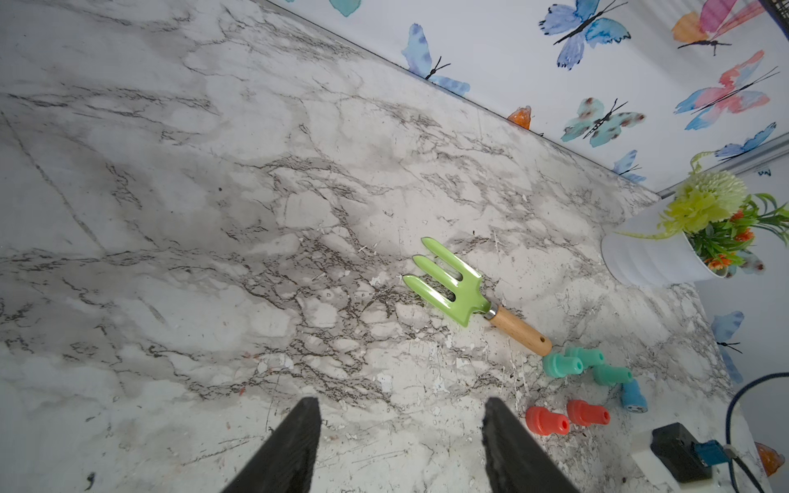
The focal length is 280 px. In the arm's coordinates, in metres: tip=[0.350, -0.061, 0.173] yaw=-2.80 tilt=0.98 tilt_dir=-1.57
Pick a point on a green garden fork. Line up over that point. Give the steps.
Green garden fork: at (469, 302)
Spot straight below the gripper: (312, 395)
Gap right in the picture ≈ 0.165 m
Gap up in the picture ≈ 0.088 m
Picture right, in the arm's axes = (cos(yaw), sin(yaw)) = (cos(-2.80), sin(-2.80)) = (-0.942, -0.335)
Picture up, in the arm's axes = (-sin(yaw), cos(yaw)) = (0.335, -0.942)
Move = gap right × picture right + gap up × picture up = 0.165 × (-0.942, -0.335) + 0.088 × (0.335, -0.942) = (-0.126, -0.138) m
Goal = tip + move = (0.350, -0.061) + (-0.126, -0.138) = (0.224, -0.199) m
Distance to move = √((-0.126)² + (-0.138)²) = 0.187 m
Lined up already (within 0.02 m)? 0.187 ≥ 0.02, so no
